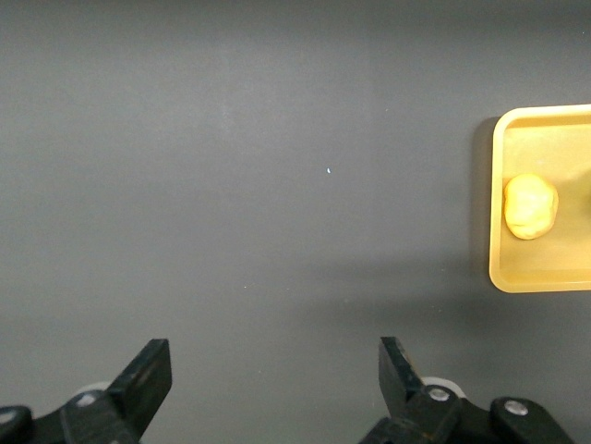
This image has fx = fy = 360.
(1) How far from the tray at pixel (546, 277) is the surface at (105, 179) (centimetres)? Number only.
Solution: 68.6
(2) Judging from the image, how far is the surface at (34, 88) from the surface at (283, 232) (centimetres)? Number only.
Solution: 42.6
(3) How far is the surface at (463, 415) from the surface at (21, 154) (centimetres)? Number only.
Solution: 66.4
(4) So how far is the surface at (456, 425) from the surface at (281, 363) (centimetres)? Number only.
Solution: 52.1
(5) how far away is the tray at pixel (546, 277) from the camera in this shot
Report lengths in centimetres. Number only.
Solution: 53.7
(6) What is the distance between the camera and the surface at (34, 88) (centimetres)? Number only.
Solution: 52.6
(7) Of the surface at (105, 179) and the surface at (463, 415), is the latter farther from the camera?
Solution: no
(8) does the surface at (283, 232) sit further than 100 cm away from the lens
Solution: no
